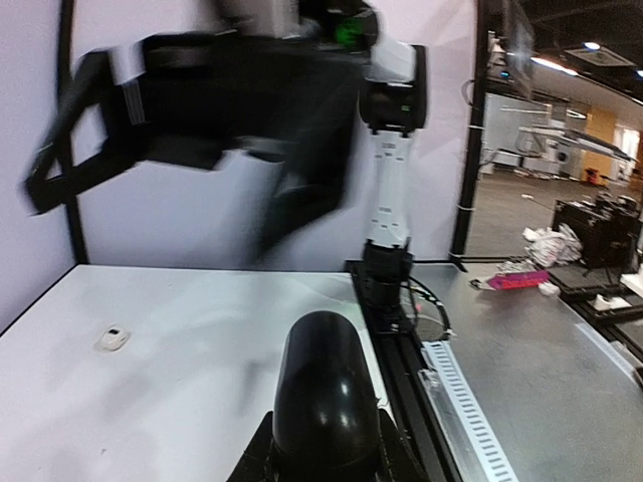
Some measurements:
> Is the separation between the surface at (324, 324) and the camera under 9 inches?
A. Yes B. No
A
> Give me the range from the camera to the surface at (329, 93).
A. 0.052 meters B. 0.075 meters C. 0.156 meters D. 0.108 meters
D
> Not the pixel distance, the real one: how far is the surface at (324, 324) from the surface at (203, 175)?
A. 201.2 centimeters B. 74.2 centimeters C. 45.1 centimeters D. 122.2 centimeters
B
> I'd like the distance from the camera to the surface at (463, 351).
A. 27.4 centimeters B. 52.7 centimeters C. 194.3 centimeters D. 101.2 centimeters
B
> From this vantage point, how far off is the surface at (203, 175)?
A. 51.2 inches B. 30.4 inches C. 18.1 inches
B
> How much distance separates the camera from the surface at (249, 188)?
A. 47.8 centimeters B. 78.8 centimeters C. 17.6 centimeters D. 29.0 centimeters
B
